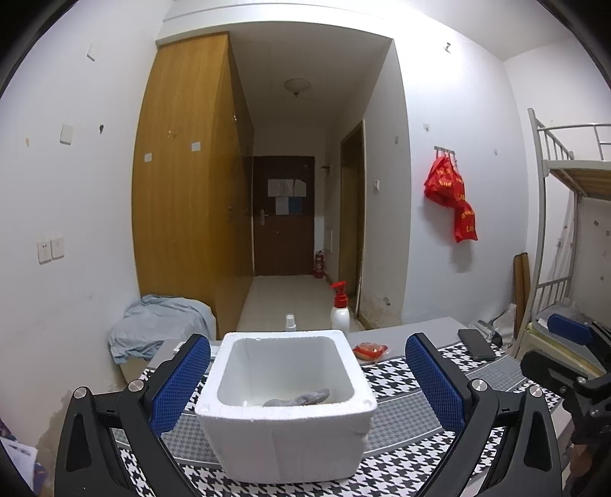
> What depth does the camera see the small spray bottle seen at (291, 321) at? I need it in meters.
Roughly 0.488 m.
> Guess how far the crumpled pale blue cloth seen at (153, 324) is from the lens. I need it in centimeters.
It's roughly 109.2 cm from the lens.
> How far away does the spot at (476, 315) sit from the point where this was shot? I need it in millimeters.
Roughly 1662 mm.
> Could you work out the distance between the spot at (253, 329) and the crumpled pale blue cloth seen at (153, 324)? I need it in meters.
~1.201 m
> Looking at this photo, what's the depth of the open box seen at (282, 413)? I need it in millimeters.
Roughly 187 mm from the viewpoint.
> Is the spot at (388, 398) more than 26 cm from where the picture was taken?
Yes
